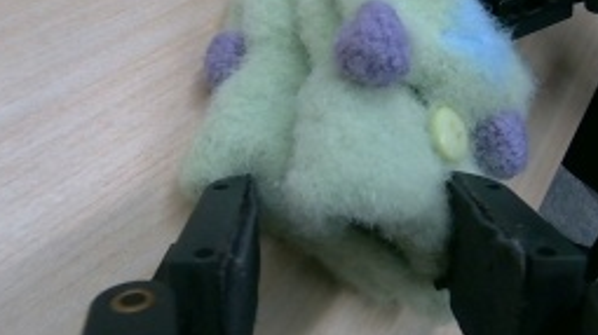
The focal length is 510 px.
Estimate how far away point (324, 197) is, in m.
0.10
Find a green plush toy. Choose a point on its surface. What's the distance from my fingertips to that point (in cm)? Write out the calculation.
Where the fingertips would meet: pixel (357, 209), depth ≈ 11.4 cm
Green plush toy: pixel (371, 78), depth ≈ 10.5 cm
Forward = object depth − fingertip depth = 10.5 − 11.4 = -0.9 cm
Right of the fingertips ≈ 0.2 cm
Down from the fingertips ≈ -2.7 cm
Total distance = √(forward² + right² + down²) = √((-0.9)² + 0.2² + (-2.7)²) = 2.9 cm
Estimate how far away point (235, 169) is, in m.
0.09
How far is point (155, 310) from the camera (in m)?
0.06
